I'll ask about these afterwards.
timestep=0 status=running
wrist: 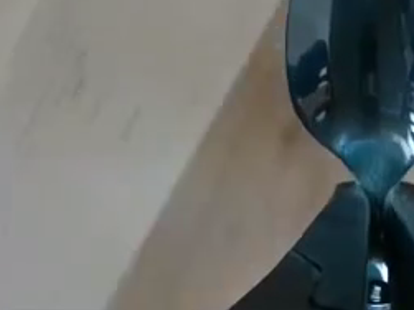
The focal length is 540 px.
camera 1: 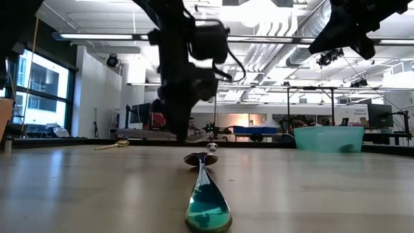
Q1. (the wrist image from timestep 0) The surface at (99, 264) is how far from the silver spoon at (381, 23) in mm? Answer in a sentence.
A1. Measured in 3D, the distance from the silver spoon at (381, 23) to the surface at (99, 264) is 87mm.

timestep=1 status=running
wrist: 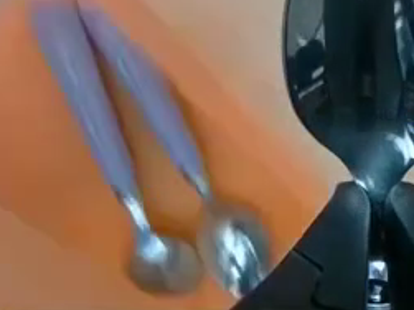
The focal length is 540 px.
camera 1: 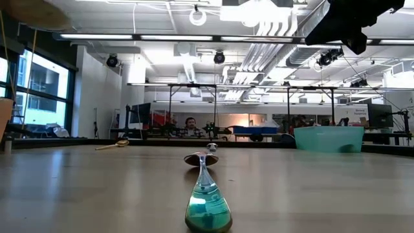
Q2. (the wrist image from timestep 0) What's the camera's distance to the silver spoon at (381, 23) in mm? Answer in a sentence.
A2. The estimated depth of the silver spoon at (381, 23) from the camera is 84mm.

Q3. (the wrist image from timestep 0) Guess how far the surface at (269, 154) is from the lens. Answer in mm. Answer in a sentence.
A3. The camera's distance to the surface at (269, 154) comes out to 124mm.

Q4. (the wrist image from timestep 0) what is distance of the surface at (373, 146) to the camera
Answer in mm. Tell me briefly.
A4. The surface at (373, 146) sits 91mm from the camera.

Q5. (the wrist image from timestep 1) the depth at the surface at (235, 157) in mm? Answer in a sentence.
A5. The range from the camera to the surface at (235, 157) is 259mm.

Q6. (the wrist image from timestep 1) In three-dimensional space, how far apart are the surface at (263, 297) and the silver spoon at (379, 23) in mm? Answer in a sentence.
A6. Between the surface at (263, 297) and the silver spoon at (379, 23), the distance is 49mm.

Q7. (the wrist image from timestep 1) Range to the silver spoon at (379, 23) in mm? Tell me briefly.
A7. The depth at the silver spoon at (379, 23) is 85mm.

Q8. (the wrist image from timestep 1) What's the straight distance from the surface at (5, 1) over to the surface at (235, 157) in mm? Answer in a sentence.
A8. The distance from the surface at (5, 1) to the surface at (235, 157) is 113mm.

